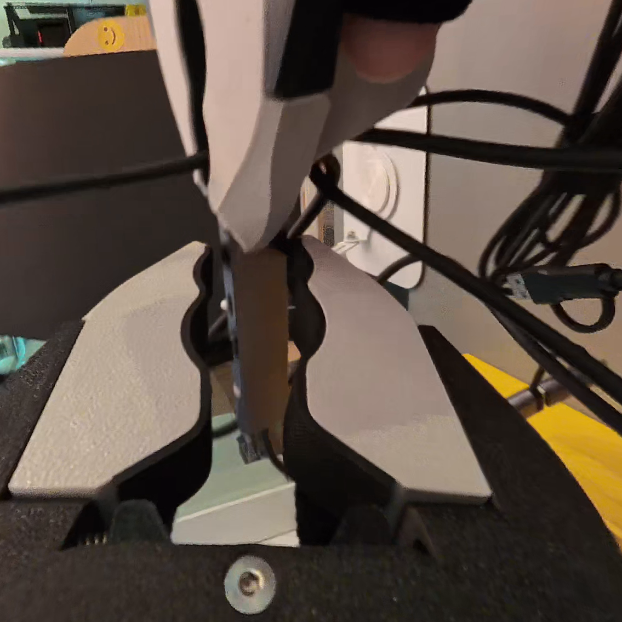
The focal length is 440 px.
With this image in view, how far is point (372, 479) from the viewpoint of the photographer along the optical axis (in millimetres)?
69

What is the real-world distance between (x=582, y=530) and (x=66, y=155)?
46.5 cm

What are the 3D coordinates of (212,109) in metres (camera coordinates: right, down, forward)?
(-0.022, -0.046, 0.093)

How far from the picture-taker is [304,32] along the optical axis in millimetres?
69

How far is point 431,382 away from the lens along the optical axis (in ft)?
0.280

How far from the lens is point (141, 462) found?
65 millimetres

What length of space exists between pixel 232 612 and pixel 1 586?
0.086ft

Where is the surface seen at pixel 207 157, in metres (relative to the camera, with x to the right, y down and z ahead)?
(-0.029, -0.042, 0.113)

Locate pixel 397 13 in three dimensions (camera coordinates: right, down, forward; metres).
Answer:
(0.015, -0.055, 0.080)

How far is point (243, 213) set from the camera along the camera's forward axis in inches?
4.26

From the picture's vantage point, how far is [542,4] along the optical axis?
0.323 m

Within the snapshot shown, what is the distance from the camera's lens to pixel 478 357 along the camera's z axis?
458 millimetres

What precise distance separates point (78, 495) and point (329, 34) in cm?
8.2

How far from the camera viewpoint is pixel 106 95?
37.1cm

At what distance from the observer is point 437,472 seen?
0.071 meters
